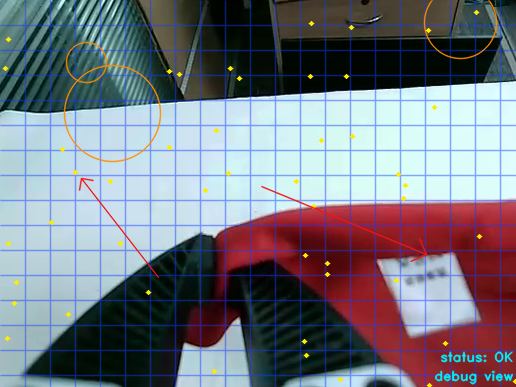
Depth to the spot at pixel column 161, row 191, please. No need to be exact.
535 mm
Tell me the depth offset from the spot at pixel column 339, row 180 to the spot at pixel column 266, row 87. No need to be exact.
1397 mm
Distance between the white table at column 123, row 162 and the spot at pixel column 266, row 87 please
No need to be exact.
1391 mm
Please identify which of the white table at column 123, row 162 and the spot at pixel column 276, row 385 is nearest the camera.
The spot at pixel column 276, row 385
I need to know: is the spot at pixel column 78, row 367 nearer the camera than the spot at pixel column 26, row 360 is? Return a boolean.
True
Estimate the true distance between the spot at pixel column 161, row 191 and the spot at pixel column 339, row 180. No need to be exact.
209 mm
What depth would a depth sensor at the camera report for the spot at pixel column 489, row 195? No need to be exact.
449 mm
